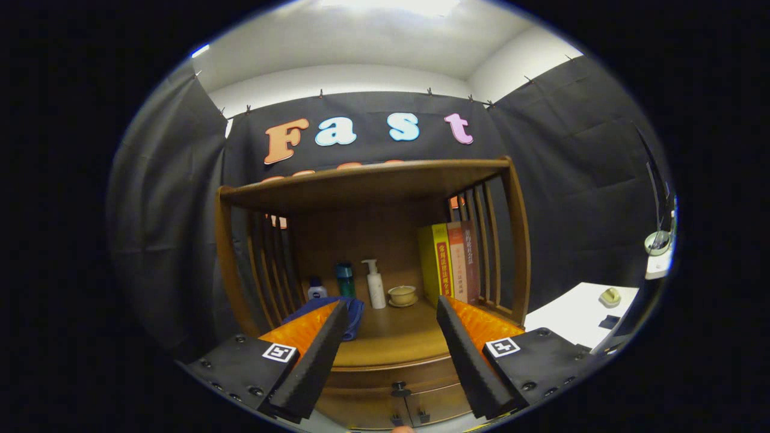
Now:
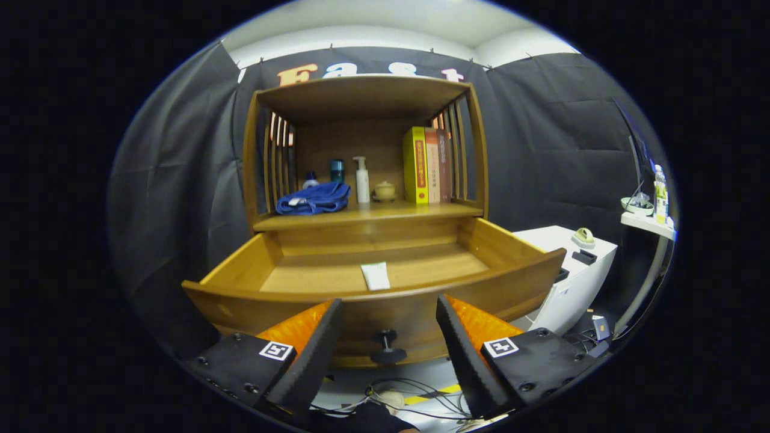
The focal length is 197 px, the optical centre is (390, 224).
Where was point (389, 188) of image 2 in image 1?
[407, 295]
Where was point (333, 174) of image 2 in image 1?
[340, 281]
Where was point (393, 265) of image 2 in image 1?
hidden
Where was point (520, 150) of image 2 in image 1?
[534, 203]
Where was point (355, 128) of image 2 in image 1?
[360, 218]
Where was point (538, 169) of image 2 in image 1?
[554, 221]
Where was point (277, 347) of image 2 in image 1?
on the gripper
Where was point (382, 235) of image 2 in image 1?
hidden
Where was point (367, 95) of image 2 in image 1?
[372, 190]
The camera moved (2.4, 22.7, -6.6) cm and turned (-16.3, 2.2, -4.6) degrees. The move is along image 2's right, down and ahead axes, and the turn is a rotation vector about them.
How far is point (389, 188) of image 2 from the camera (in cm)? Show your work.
Same point in image 1: (407, 295)
Lens distortion: too large to triangulate
Depth by eye: about 69.5 cm
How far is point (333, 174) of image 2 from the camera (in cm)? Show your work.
Same point in image 1: (340, 281)
Lens distortion: too large to triangulate
Depth by eye: about 69.8 cm
